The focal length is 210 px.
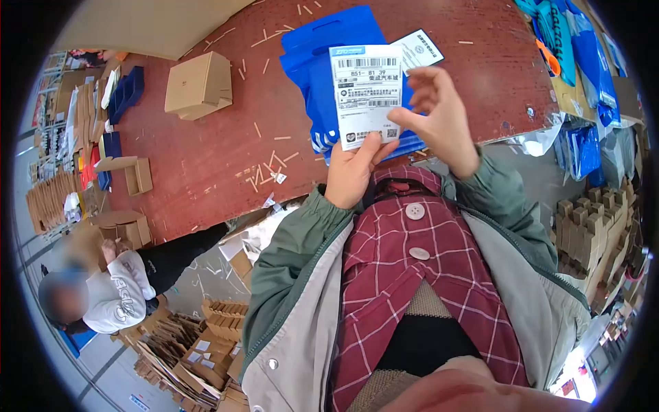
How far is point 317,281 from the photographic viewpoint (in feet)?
0.67

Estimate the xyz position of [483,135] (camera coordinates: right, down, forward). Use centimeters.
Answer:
(40.2, -18.4, 44.4)

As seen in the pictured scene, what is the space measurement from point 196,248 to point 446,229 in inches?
60.39

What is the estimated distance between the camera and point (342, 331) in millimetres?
177

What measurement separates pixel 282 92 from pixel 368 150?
386 millimetres

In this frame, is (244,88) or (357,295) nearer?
(357,295)

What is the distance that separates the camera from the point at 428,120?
8.00 inches

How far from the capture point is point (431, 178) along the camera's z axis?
0.43 meters

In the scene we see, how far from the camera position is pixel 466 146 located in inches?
8.10

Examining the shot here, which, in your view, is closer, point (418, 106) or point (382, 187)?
point (418, 106)

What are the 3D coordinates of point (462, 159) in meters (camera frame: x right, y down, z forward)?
(0.149, -0.052, 0.210)

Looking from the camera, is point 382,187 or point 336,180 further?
point 382,187

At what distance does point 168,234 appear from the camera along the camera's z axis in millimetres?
772

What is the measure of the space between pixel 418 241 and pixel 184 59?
989mm

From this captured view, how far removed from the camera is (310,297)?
190 millimetres

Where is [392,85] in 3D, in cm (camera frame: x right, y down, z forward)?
(6.6, -13.6, 20.6)

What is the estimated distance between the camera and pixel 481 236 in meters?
0.20

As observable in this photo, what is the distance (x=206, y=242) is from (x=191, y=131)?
1015 millimetres

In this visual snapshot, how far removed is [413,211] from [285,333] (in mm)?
202

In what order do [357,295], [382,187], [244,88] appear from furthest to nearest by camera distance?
[244,88] → [382,187] → [357,295]

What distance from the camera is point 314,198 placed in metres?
0.30

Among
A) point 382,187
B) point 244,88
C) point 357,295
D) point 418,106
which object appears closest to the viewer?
point 357,295

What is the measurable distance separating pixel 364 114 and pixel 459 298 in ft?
0.74
